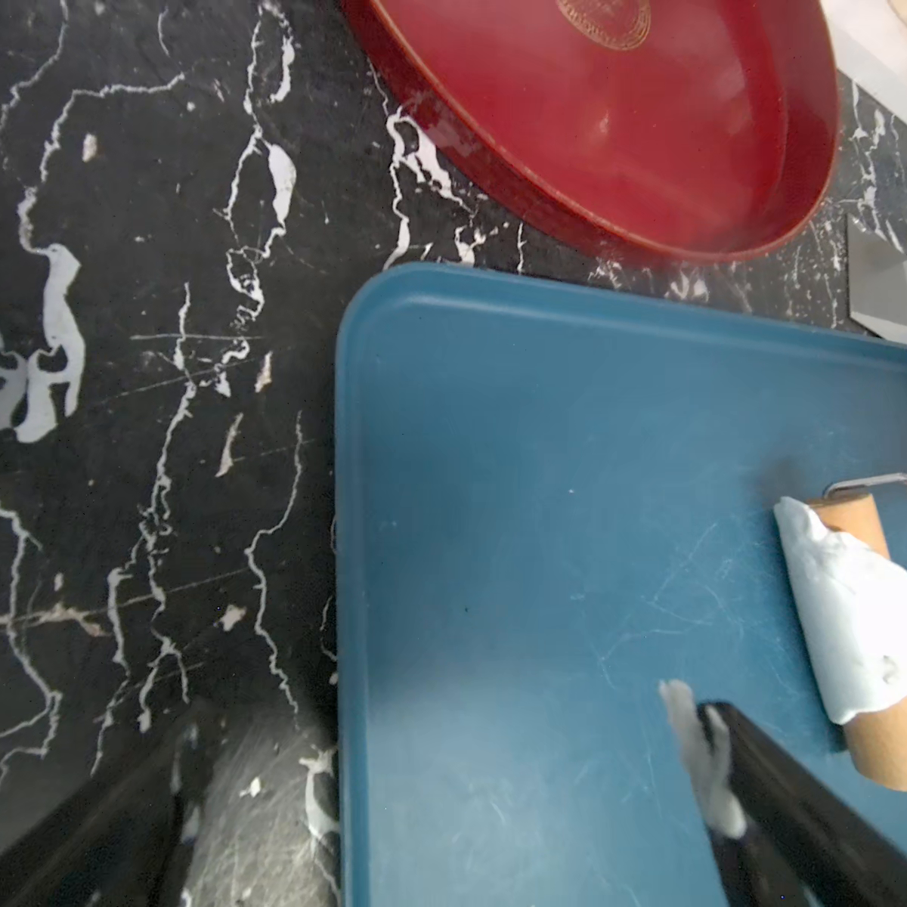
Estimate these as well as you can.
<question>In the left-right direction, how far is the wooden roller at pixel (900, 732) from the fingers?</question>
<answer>17.6 centimeters right, roughly.</answer>
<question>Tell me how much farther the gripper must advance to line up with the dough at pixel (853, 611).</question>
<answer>Roughly 9.1 centimeters.</answer>
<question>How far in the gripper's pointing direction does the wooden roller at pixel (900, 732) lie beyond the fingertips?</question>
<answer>About 6.8 centimeters, forward only.</answer>
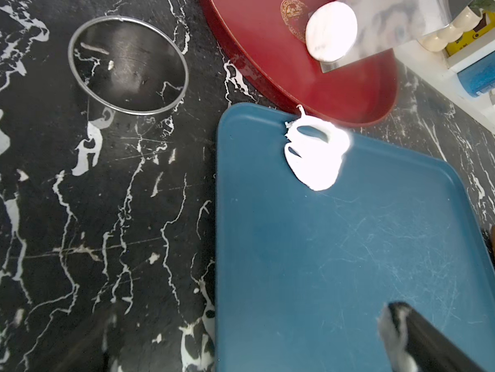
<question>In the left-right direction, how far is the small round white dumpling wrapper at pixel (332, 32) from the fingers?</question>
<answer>8.9 centimeters right, roughly.</answer>
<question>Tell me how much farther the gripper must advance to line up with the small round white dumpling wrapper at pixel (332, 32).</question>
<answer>Roughly 29.2 centimeters.</answer>
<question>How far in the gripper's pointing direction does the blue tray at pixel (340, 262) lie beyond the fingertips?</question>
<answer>About 11.8 centimeters, forward only.</answer>
